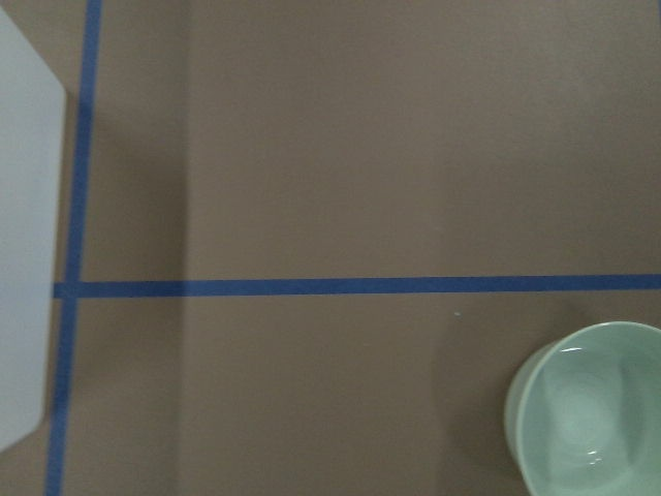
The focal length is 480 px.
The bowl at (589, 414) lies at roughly 29.8 cm from the camera.
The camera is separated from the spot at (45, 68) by 28.1 cm.
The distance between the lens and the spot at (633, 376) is 30.3 cm.
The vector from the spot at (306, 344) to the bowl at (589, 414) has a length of 18.2 cm.
